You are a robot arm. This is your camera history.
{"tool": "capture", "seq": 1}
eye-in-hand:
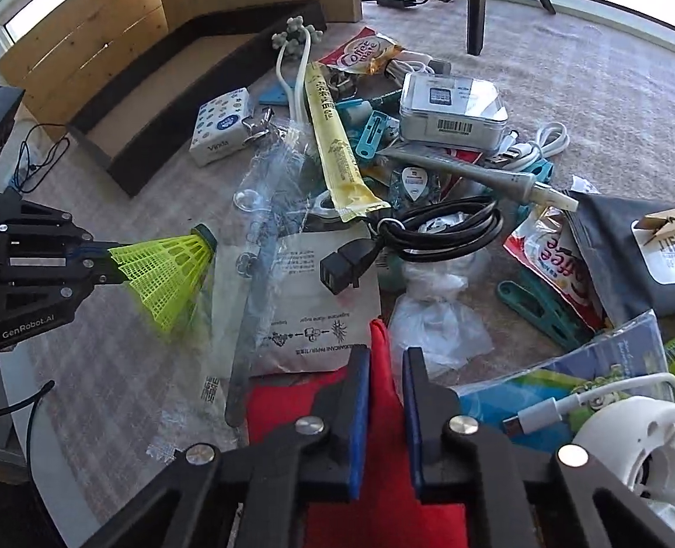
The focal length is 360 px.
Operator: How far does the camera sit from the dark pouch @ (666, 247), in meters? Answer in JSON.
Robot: {"answer_m": 0.129}
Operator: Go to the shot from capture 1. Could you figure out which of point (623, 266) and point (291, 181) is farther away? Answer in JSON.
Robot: {"answer": "point (291, 181)"}
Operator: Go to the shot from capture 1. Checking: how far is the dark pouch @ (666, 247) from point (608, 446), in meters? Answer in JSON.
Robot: {"answer_m": 0.121}
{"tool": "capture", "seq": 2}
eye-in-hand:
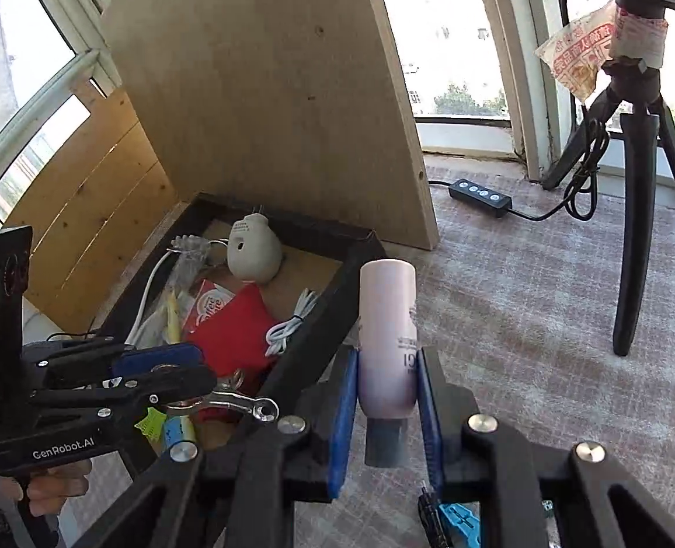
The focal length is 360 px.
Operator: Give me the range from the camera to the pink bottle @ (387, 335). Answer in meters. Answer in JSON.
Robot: {"answer_m": 0.114}
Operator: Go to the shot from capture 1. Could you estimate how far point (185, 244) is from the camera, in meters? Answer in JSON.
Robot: {"answer_m": 0.212}
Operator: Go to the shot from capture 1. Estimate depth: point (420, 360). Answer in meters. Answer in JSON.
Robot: {"answer_m": 0.109}
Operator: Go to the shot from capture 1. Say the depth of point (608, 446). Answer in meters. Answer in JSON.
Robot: {"answer_m": 0.082}
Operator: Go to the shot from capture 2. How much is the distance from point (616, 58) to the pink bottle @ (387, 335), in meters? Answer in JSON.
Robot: {"answer_m": 0.178}
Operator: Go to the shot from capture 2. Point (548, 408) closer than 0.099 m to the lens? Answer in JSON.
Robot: {"answer": false}
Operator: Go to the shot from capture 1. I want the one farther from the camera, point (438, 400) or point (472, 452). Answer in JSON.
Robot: {"answer": "point (438, 400)"}
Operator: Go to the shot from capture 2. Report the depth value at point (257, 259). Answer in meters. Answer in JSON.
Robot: {"answer_m": 0.369}
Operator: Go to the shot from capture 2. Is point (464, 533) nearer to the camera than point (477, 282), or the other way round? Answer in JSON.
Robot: {"answer": "point (464, 533)"}
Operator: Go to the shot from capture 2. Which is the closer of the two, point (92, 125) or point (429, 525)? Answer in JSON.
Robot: {"answer": "point (429, 525)"}
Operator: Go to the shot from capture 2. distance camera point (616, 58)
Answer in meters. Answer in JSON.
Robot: {"answer_m": 0.115}
